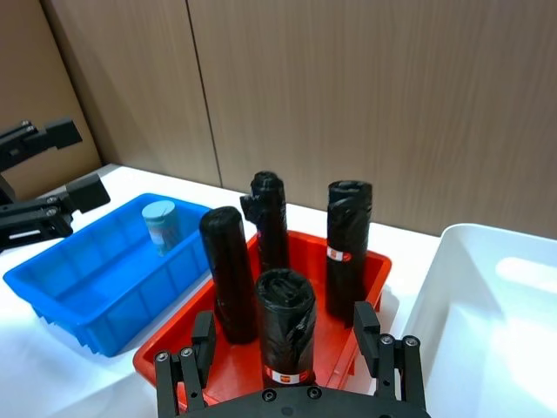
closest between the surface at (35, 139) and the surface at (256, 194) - the surface at (35, 139)
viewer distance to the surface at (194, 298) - 14.6 inches
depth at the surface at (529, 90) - 15.3 inches
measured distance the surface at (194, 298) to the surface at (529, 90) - 17.5 inches
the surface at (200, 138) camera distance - 27.4 inches
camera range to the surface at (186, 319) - 14.0 inches
